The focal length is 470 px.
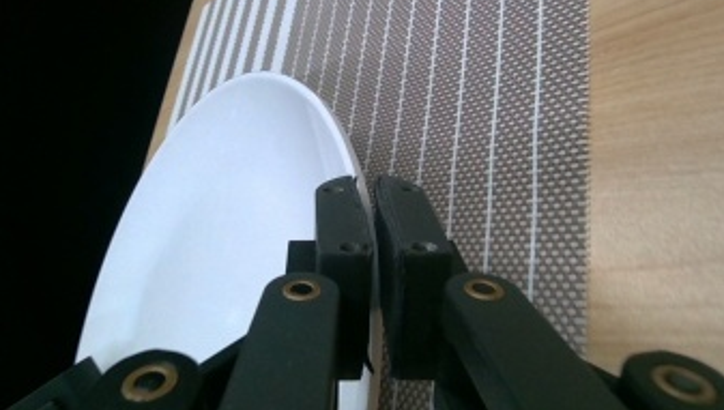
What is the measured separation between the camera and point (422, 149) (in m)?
0.156

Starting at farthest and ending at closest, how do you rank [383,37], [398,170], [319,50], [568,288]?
[319,50]
[383,37]
[398,170]
[568,288]

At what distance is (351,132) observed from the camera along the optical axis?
7.27 inches

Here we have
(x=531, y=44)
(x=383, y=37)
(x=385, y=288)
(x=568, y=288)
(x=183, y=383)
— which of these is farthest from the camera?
(x=383, y=37)

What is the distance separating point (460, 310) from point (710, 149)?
7.1 centimetres

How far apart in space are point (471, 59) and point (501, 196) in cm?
5.0

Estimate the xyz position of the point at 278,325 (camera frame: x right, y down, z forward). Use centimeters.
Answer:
(-1.1, 1.6, 6.2)

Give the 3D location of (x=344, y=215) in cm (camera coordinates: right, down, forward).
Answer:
(-0.3, 0.2, 8.8)

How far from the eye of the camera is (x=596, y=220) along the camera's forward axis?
112 millimetres

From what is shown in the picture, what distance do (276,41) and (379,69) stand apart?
3.91 inches

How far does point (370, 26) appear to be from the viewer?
0.646 ft

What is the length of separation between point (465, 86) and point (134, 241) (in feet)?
0.584

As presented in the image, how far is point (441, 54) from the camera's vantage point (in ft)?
0.532

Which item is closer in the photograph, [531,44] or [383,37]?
[531,44]

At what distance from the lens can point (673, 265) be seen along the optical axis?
99 millimetres

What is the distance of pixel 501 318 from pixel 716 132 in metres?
0.071

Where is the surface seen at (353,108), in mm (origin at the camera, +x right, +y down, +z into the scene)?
(-4, -39, 188)

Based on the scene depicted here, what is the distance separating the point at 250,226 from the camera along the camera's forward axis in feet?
0.625

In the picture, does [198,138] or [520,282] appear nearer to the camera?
[520,282]

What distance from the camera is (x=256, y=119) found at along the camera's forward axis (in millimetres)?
183

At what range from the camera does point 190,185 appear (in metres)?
0.219

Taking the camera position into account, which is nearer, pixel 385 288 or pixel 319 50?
pixel 385 288
